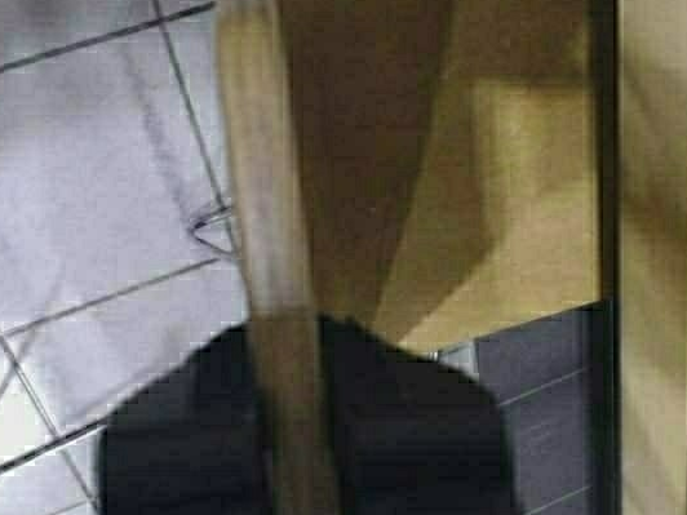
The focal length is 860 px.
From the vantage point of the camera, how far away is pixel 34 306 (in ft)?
3.049

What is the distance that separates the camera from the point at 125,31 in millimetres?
857

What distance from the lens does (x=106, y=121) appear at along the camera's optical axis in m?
0.883

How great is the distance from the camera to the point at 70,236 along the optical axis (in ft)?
3.002

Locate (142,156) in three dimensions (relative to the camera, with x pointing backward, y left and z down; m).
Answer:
(-0.911, 0.212, -0.107)

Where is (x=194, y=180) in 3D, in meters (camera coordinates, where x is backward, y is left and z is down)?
(-0.943, 0.163, -0.085)

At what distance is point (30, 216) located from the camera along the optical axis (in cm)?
89.0

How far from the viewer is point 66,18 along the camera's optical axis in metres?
0.832

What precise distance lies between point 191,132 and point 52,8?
0.182 m

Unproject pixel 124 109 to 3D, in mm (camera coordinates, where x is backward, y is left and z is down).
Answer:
(-885, 224, -152)

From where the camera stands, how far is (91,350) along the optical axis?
3.192 ft

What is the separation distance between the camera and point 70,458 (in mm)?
1019

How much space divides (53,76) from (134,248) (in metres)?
0.202

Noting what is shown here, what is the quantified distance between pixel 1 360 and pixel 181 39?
40.2cm

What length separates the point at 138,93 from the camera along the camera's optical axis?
0.884 m

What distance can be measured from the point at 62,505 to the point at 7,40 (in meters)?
0.555

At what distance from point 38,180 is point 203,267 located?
204mm

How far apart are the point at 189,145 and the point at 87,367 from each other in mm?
283
